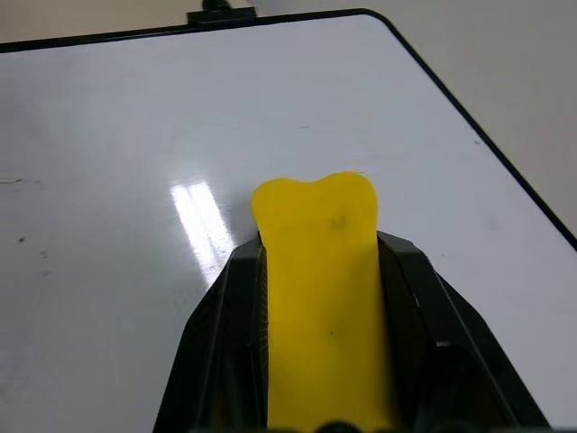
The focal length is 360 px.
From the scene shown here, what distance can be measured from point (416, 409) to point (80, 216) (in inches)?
4.07

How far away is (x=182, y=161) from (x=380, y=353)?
3.43 inches

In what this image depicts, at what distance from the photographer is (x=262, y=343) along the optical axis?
2.73 inches

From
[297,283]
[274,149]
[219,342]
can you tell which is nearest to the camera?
[219,342]

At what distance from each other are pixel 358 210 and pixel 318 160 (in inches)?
1.79

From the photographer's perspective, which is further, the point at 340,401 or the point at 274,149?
the point at 274,149

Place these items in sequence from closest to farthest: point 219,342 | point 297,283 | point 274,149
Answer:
1. point 219,342
2. point 297,283
3. point 274,149

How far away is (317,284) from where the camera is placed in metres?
0.086

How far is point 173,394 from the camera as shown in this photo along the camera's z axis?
0.056 m

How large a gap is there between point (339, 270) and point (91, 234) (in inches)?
2.92

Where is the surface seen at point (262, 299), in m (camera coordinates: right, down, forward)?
(-0.004, 0.018, 0.076)

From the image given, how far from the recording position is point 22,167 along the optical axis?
0.111 meters

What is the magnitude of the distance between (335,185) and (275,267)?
28mm

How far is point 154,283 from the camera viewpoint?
0.103 metres

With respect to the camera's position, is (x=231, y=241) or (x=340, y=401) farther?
(x=231, y=241)

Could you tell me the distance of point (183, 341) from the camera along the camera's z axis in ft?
0.207

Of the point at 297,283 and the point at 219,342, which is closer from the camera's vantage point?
the point at 219,342

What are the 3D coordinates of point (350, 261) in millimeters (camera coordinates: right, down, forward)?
(16, 11, 88)

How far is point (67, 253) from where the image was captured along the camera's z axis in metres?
0.102

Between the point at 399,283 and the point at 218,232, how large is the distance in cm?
6.0

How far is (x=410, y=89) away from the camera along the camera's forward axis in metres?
0.160

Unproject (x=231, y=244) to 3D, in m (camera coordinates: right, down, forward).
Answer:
(-0.017, 0.009, 0.113)

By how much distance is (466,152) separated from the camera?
5.72 inches
